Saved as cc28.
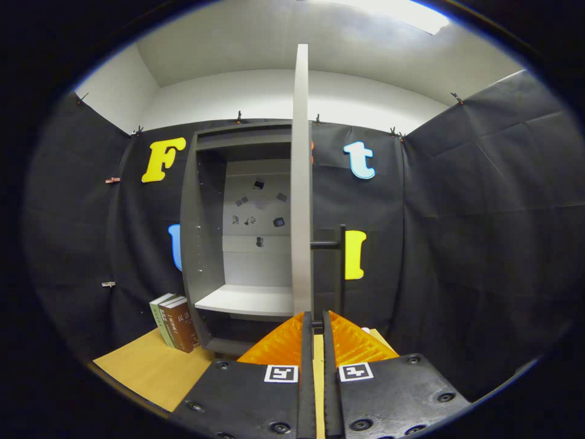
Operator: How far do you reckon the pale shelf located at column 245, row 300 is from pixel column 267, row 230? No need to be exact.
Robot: 33 cm
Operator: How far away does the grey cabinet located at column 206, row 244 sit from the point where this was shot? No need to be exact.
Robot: 62 cm
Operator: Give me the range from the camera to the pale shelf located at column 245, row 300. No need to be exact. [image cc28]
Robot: 55 cm
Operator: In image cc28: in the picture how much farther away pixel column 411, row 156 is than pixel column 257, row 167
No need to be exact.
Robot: 20 cm
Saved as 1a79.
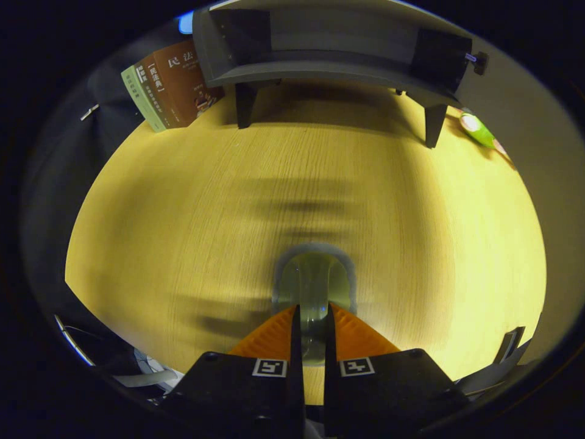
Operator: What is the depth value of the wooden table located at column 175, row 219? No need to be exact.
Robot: 24 cm
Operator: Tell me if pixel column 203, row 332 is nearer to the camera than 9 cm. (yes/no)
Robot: no
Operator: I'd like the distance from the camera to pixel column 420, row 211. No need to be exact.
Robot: 20 cm
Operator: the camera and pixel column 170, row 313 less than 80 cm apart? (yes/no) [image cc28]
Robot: yes
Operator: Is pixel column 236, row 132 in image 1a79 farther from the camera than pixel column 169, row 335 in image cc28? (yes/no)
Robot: no
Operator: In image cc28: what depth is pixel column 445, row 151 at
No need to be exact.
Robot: 71 cm
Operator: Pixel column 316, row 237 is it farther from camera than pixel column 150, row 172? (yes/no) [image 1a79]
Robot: no
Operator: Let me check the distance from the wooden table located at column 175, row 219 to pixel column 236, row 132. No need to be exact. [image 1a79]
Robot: 19 cm
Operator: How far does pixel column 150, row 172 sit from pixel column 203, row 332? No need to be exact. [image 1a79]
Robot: 32 cm
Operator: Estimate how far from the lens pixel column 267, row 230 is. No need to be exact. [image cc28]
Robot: 78 cm
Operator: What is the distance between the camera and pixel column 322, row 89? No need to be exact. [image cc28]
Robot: 115 cm
